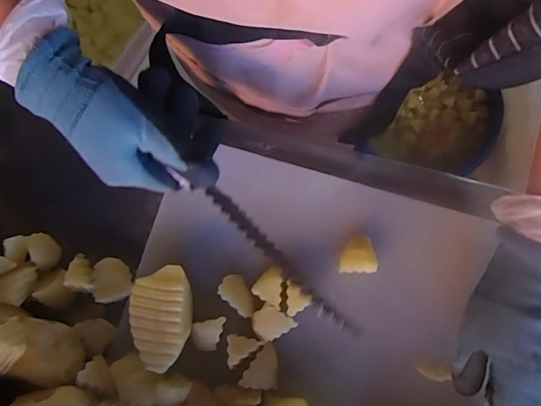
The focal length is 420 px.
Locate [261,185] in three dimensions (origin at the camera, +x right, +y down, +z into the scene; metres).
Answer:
(-0.008, -0.015, 0.363)

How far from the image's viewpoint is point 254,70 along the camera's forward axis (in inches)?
13.30

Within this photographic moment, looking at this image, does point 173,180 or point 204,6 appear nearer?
point 204,6

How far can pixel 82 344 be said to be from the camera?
344 millimetres

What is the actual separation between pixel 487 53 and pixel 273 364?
267 millimetres

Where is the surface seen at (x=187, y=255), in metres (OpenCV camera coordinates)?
(-0.071, 0.046, 0.366)

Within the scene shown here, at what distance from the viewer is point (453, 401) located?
346 millimetres

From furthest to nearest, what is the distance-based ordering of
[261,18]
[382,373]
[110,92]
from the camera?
[382,373] > [110,92] > [261,18]

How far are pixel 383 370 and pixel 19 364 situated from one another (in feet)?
0.929

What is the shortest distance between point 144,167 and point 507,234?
249 mm

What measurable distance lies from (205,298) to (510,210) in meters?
0.242

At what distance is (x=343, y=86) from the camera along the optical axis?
0.362m

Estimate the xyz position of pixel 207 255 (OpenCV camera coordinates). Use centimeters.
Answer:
(-5.4, 4.5, 36.6)

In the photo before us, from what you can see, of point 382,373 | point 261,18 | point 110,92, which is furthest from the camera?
point 382,373

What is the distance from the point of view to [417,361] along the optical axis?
0.349 metres

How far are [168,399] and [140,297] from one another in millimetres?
79

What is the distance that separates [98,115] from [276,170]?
159 millimetres

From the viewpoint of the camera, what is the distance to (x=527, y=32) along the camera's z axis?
167 millimetres

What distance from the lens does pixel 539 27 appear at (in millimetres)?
162

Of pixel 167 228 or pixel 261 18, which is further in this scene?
pixel 167 228

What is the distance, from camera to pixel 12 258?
0.349m

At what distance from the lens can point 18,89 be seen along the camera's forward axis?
0.251 m

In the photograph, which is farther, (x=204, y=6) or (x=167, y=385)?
(x=167, y=385)
